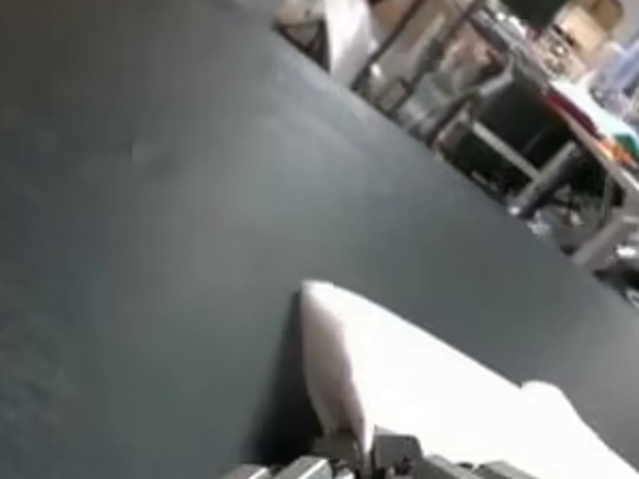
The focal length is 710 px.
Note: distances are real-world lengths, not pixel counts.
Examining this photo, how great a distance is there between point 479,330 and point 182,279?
8.09 inches

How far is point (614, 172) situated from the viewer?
5.844 feet

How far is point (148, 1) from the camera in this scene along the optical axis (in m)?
0.448

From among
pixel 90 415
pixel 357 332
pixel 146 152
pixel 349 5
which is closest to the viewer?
pixel 90 415

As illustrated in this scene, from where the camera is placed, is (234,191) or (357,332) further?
(234,191)

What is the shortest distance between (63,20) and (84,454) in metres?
0.247

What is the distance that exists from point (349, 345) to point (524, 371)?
0.587ft

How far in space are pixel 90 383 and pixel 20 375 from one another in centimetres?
2.1

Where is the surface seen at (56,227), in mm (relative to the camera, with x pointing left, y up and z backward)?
(90, 4, -242)

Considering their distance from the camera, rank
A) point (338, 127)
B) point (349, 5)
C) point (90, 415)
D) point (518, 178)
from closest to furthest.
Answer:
point (90, 415) → point (338, 127) → point (349, 5) → point (518, 178)

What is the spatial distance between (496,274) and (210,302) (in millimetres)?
286

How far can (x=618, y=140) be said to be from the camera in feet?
6.281

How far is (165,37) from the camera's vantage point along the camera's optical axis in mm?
423

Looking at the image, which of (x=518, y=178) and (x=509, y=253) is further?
(x=518, y=178)

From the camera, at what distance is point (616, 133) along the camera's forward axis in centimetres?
192.1

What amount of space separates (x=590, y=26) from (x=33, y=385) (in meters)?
7.717

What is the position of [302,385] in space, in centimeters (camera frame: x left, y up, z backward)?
(0.6, -5.5, -26.3)

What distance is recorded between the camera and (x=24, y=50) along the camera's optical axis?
12.28 inches

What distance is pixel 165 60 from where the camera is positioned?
398 millimetres

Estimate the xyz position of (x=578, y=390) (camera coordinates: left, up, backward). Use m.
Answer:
(-0.164, -0.096, -0.437)

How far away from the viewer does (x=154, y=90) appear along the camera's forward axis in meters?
0.364

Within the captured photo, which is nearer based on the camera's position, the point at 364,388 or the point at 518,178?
the point at 364,388

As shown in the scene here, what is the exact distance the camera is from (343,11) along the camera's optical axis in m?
3.353
